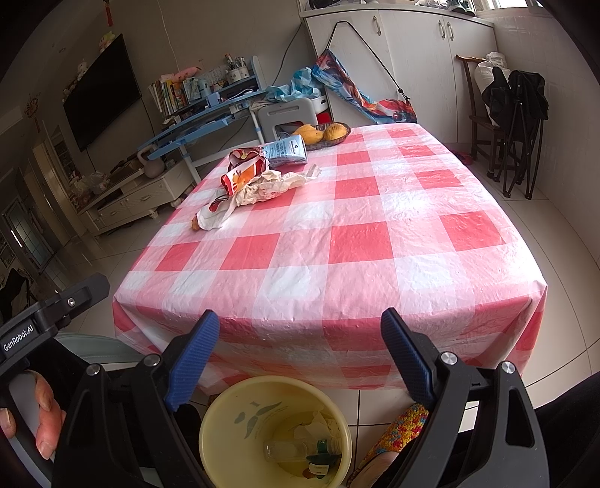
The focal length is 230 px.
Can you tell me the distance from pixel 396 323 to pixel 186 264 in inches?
9.22

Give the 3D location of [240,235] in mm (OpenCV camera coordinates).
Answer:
(-69, -19, 262)

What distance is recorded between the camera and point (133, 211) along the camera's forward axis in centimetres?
155.0

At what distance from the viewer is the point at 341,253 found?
0.20 m

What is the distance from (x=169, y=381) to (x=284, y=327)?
0.11 meters

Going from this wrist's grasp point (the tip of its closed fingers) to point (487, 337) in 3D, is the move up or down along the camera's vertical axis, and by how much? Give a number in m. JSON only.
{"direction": "down", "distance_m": 0.040}

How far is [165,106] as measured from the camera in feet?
3.69

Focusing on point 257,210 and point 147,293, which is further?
point 257,210

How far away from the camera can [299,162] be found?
367mm

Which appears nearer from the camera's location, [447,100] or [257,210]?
[257,210]

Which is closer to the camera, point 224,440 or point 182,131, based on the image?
point 224,440

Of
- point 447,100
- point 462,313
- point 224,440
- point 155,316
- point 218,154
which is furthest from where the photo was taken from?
point 218,154

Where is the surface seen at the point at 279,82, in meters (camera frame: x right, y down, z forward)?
(-0.130, -1.081, 1.178)

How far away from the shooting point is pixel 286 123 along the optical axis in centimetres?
114.2

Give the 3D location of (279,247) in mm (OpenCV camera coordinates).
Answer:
(-20, -4, 227)

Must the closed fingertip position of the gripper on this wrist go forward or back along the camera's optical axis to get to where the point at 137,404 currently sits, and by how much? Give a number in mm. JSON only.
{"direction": "back", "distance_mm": 83}

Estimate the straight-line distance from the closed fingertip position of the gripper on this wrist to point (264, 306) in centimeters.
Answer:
5.5

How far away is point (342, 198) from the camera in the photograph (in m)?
0.27

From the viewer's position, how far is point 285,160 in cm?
35.7

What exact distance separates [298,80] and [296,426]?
140.5cm

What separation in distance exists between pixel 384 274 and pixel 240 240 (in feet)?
0.53

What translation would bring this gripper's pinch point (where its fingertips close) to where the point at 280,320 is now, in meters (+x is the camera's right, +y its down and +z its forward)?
(-0.015, 0.014, 0.035)

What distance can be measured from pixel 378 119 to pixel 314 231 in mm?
1126

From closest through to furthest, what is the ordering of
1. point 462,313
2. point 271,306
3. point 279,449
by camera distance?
point 462,313
point 271,306
point 279,449

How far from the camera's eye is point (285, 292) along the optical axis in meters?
0.18

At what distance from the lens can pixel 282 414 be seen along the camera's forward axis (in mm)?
405

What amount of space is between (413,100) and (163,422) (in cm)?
144.1
